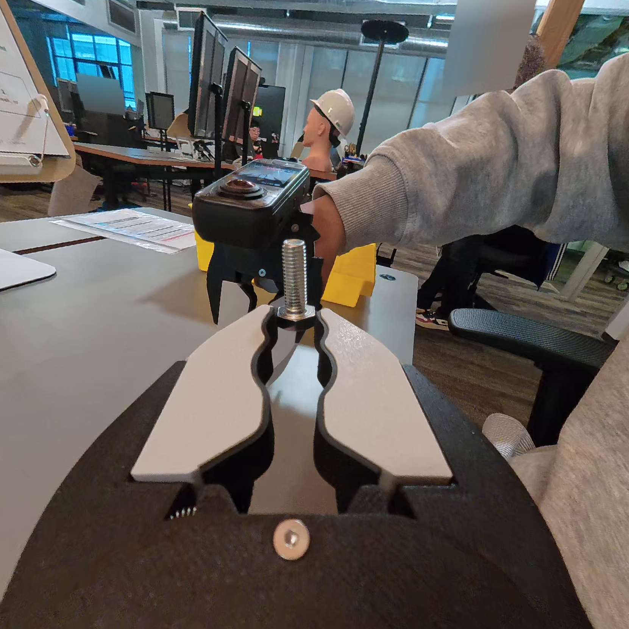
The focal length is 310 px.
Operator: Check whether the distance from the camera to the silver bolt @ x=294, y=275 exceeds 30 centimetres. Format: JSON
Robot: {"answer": false}
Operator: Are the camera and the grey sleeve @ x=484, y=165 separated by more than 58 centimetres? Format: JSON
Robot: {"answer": false}
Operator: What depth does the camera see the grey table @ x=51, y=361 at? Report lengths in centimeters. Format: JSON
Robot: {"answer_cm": 25.7}
